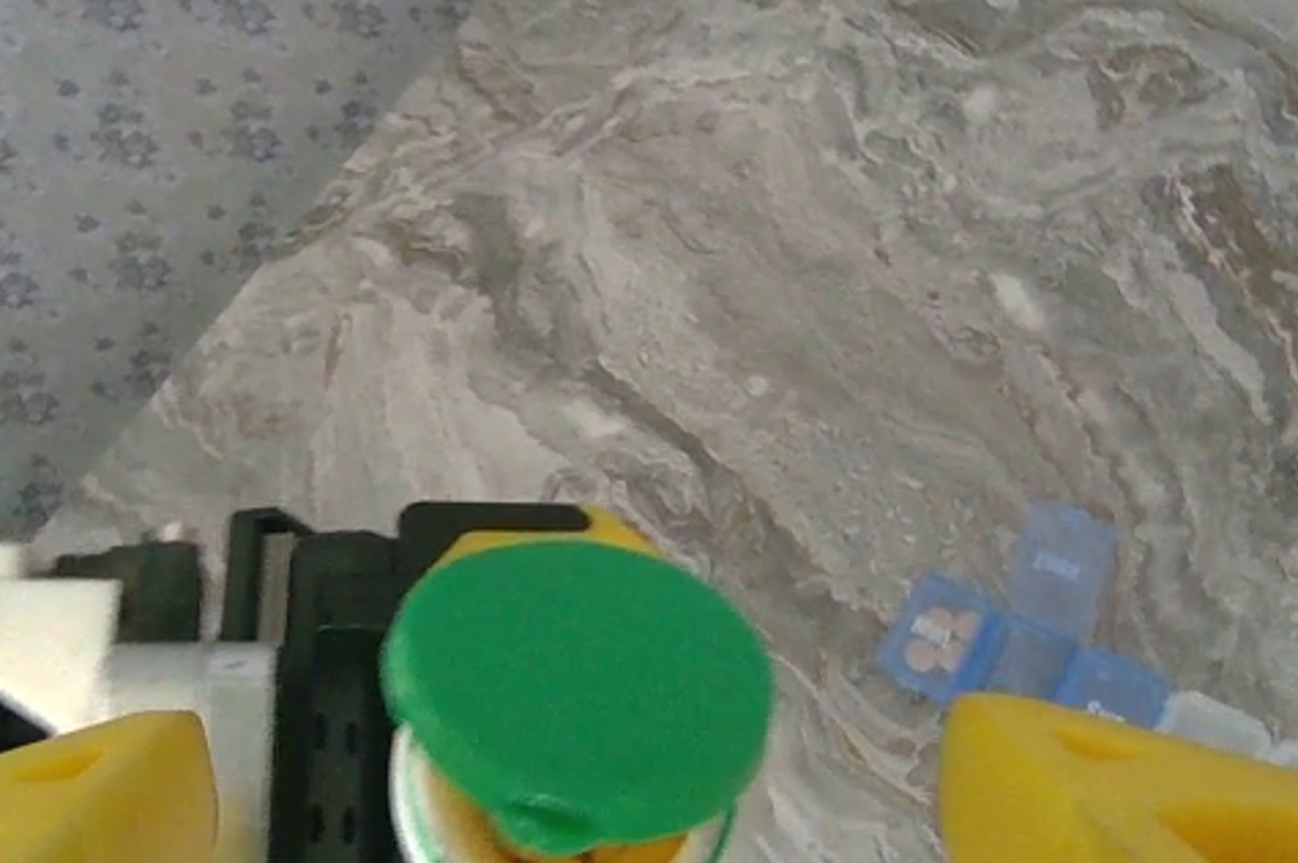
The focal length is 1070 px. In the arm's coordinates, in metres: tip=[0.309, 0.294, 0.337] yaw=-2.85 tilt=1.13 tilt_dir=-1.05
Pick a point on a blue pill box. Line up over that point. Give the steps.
Blue pill box: pixel (990, 634)
Spot straight below the gripper: (698, 822)
Error right in the picture: about 0.014 m
Error up in the picture: about 0.109 m
Picture right, in the arm's axes = (cos(yaw), sin(yaw)) = (cos(-2.85), sin(-2.85)) = (-0.958, -0.287)
Picture up, in the arm's axes = (-sin(yaw), cos(yaw)) = (0.287, -0.958)
Move = error right * picture right + error up * picture up = 0.014 * (-0.958, -0.287) + 0.109 * (0.287, -0.958) = (0.018, -0.108) m
Target = tip + move = (0.309, 0.294) + (0.018, -0.108) = (0.327, 0.186) m
Length of the move = sqrt(0.018^2 + (-0.108)^2) = 0.109 m
Lined up to begin with (within 0.02 m)? 0.109 >= 0.02, so no
